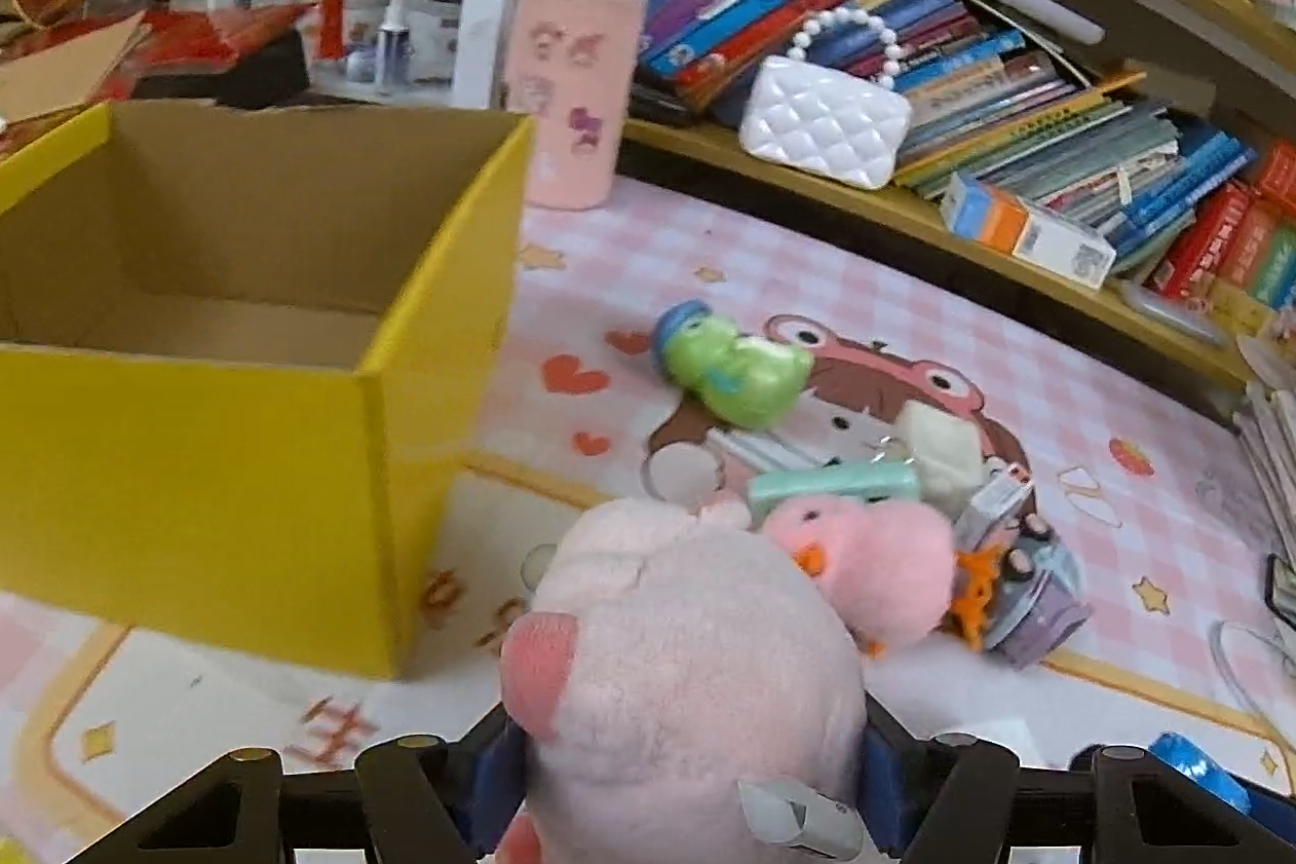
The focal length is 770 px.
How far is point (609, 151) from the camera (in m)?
0.486
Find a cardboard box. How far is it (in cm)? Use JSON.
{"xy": [268, 435], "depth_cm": 16.0}
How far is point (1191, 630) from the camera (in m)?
0.338
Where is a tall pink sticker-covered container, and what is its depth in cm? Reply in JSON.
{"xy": [576, 31], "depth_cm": 40.8}
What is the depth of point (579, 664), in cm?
10.8
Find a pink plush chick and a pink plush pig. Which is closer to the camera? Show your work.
Pink plush chick: at (884, 564), depth ≈ 25.6 cm
Pink plush pig: at (674, 666), depth ≈ 10.9 cm
Depths: 10.9 < 25.6
Closer: pink plush pig
